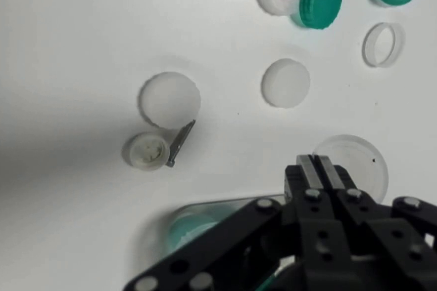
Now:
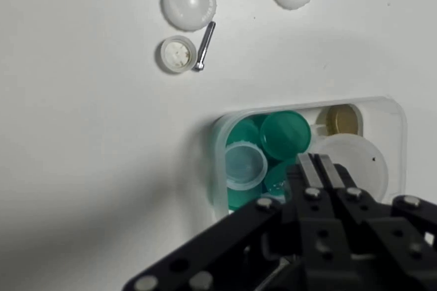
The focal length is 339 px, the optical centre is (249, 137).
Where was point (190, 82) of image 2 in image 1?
[158, 177]
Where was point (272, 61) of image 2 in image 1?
[248, 155]
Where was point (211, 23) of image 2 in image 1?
[191, 122]
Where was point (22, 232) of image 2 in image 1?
out of view
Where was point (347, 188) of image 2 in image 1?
on the gripper
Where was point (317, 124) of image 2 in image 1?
hidden
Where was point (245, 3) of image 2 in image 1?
[232, 100]
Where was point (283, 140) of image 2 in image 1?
hidden
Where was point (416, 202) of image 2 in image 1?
on the gripper
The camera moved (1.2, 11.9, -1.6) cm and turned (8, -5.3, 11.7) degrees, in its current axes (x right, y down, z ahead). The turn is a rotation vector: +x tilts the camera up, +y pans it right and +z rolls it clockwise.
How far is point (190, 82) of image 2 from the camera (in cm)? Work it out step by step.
Match in image 1: (158, 177)
Lens distortion: small
Corrected for the turn = (158, 177) rotated by (-8, 5.3, -11.7) degrees = (203, 239)
Disparity in y = 239 − 82 = 157 px
Pixels from centre = 239 − 137 = 102 px
Depth = (focal length × move down − pixels from centre × move ahead) / disparity = (339 × 11.9 − 102 × (-1.6)) / 157 = (4034.1 − (-163.2)) / 157 = 4197.3 / 157 = 26.7 cm
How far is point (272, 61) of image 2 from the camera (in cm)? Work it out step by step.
Match in image 1: (248, 155)
Lens distortion: small
Corrected for the turn = (248, 155) rotated by (-8, 5.3, -11.7) degrees = (288, 200)
Disparity in y = 200 − 61 = 139 px
Pixels from centre = 200 − 137 = 63 px
Depth = (focal length × move down − pixels from centre × move ahead) / disparity = (339 × 11.9 − 63 × (-1.6)) / 139 = (4034.1 − (-100.8)) / 139 = 4134.9 / 139 = 29.7 cm
